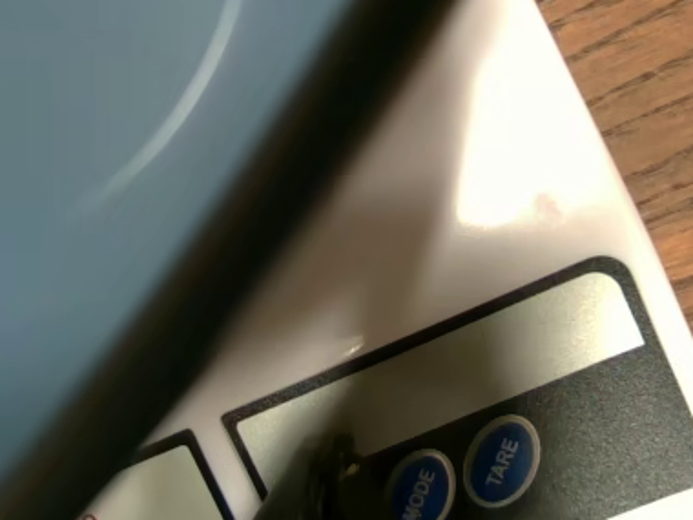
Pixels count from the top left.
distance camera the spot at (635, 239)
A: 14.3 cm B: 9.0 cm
B
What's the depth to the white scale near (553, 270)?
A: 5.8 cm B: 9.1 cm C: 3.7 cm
B
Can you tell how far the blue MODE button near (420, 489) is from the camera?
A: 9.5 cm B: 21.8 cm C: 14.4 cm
A
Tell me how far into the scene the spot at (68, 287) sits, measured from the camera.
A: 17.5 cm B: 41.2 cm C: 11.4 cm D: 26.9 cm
C
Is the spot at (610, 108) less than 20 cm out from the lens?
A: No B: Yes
B
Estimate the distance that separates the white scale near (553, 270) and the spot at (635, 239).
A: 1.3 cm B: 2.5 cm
A
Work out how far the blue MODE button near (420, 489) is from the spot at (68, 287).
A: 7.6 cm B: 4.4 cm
A
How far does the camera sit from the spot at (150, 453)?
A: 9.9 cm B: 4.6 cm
A
